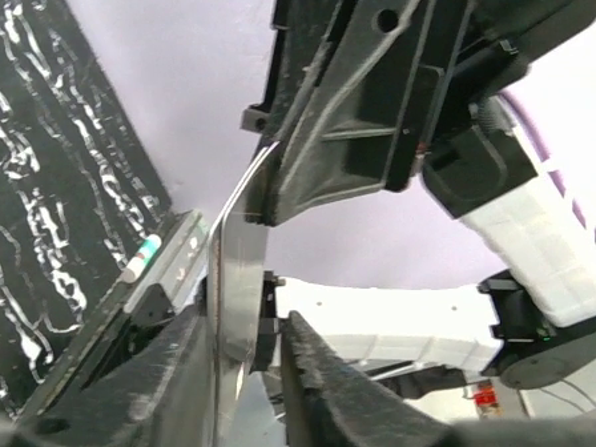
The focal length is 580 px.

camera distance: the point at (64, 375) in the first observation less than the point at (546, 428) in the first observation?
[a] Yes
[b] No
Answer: b
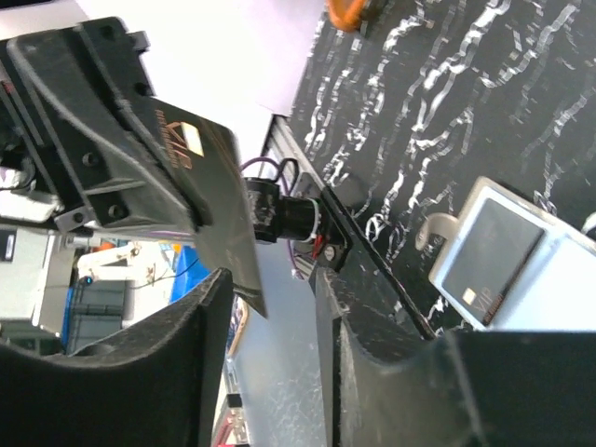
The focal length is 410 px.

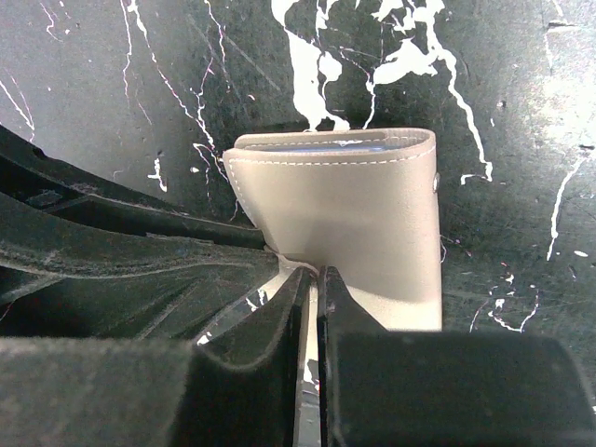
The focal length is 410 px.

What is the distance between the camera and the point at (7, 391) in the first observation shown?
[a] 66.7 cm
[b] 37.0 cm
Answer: b
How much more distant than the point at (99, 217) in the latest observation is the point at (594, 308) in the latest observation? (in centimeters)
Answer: 2.1 cm
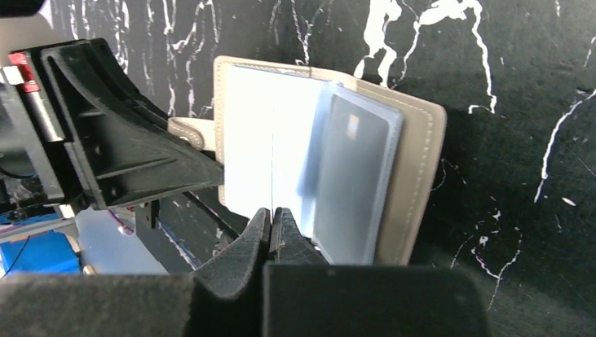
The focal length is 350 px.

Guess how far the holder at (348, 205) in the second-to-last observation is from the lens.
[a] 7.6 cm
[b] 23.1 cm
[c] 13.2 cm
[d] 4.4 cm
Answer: c
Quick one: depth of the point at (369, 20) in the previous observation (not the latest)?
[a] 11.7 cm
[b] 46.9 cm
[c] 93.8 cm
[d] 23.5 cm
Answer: a
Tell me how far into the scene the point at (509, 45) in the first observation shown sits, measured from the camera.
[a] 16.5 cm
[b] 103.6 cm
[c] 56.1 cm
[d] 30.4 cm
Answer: d
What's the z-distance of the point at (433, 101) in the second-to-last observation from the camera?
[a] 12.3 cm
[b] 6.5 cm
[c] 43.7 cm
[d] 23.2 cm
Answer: a
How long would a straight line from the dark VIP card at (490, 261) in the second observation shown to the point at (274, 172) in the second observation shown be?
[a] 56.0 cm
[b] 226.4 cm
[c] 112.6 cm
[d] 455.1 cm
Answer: a
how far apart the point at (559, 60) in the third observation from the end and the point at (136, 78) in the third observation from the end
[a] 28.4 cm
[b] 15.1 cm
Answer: a
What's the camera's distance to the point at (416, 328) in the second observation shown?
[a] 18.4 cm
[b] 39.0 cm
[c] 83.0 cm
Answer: b
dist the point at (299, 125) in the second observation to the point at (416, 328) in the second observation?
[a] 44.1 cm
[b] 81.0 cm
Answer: a
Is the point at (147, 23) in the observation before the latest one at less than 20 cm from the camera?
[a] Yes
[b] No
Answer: a
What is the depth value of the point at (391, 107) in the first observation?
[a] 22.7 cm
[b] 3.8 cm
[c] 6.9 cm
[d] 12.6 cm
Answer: a
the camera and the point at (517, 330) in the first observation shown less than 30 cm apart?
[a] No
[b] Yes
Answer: a
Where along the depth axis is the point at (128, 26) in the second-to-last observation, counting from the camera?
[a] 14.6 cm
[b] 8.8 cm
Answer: a
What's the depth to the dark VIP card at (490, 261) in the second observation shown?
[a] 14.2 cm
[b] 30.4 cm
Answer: b
